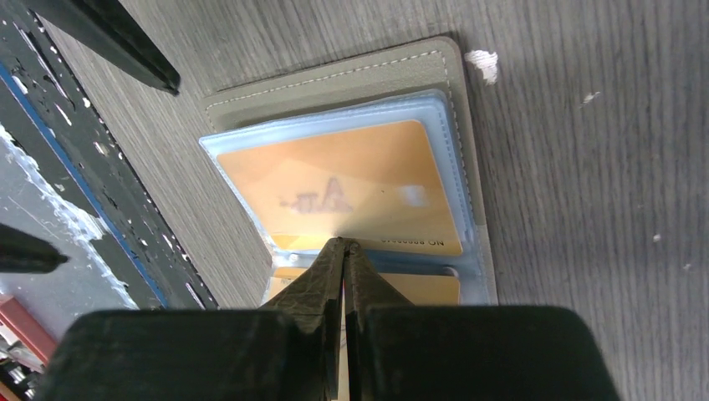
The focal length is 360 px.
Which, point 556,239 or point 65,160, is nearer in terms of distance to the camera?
point 556,239

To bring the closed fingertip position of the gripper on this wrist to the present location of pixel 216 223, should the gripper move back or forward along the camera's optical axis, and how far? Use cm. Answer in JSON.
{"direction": "forward", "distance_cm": 4.4}

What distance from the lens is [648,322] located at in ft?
0.37

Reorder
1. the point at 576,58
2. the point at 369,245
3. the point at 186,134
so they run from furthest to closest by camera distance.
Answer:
the point at 186,134
the point at 369,245
the point at 576,58

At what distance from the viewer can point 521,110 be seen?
98mm

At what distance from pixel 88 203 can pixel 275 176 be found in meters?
0.18

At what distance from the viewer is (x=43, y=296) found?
1.401ft

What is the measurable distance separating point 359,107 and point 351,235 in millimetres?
53

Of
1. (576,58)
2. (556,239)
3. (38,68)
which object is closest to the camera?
(576,58)

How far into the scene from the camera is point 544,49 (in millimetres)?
89

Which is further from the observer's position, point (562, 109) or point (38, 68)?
point (38, 68)

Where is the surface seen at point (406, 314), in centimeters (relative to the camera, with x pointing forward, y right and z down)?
(3.4, 0.5, 1.0)

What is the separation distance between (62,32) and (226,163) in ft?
0.37

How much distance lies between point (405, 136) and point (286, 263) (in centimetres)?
9.4

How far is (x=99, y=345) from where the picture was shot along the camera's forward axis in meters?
0.03

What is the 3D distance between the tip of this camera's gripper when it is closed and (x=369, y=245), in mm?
15

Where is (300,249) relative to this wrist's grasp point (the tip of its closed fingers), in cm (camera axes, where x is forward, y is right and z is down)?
(1.3, -1.9, 0.2)

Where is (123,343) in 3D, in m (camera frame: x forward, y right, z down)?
(0.032, -0.021, 0.013)

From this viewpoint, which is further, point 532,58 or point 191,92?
point 191,92

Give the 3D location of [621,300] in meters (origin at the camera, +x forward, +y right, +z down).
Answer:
(0.113, 0.086, 0.030)

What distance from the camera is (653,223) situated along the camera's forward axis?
9.8 centimetres

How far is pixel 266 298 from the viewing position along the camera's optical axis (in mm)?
164

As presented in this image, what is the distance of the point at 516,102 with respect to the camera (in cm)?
9.8

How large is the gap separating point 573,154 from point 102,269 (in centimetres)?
33.6

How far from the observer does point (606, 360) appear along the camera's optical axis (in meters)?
0.13

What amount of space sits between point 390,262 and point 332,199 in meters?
0.03

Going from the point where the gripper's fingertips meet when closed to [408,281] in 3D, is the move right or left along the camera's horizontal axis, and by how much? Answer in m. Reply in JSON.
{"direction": "right", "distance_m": 0.024}
